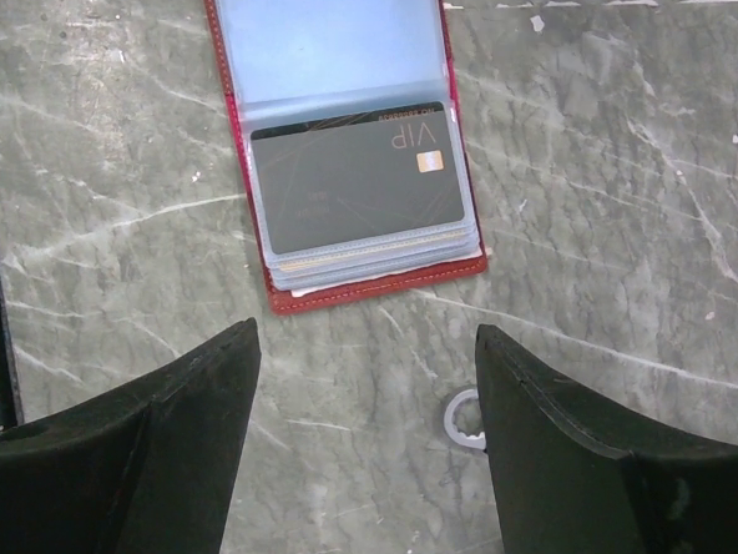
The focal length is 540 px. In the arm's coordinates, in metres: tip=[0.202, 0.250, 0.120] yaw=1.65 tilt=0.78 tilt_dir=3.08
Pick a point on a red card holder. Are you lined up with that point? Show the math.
Red card holder: at (288, 305)
Where the gripper would land if lowered straight down: (345, 288)
Error right in the picture ≈ -0.026 m
Error up in the picture ≈ -0.008 m
Picture right, in the arm's axes = (cos(yaw), sin(yaw)) = (cos(1.65), sin(1.65)) = (-0.079, 0.997)
Picture up, in the arm's axes = (-sin(yaw), cos(yaw)) = (-0.997, -0.079)
Move = error right × picture right + error up × picture up = -0.026 × (-0.079, 0.997) + (-0.008) × (-0.997, -0.079) = (0.010, -0.025) m
Goal = tip + move = (0.202, 0.250) + (0.010, -0.025) = (0.212, 0.225) m
Distance to move = √(0.010² + (-0.025)²) = 0.027 m
Lined up (within 0.02 m)? 0.027 ≥ 0.02, so no
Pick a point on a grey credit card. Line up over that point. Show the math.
Grey credit card: at (358, 180)
Where the gripper would land if lowered straight down: (345, 288)
Error right in the picture ≈ 0.006 m
Error up in the picture ≈ 0.048 m
Picture right, in the arm's axes = (cos(yaw), sin(yaw)) = (cos(1.65), sin(1.65)) = (-0.079, 0.997)
Picture up, in the arm's axes = (-sin(yaw), cos(yaw)) = (-0.997, -0.079)
Move = error right × picture right + error up × picture up = 0.006 × (-0.079, 0.997) + 0.048 × (-0.997, -0.079) = (-0.048, 0.002) m
Goal = tip + move = (0.202, 0.250) + (-0.048, 0.002) = (0.154, 0.252) m
Distance to move = √((-0.048)² + 0.002²) = 0.048 m
Already lined up (within 0.02 m)? 0.048 ≥ 0.02, so no
